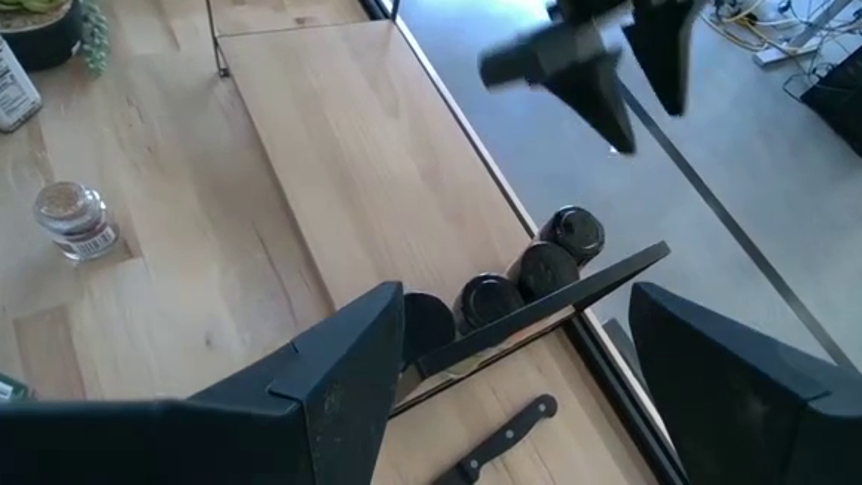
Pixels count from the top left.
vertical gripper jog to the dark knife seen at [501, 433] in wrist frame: 255 millimetres down
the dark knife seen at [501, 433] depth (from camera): 404 millimetres
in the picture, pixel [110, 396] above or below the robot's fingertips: below
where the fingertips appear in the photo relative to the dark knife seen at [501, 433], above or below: above
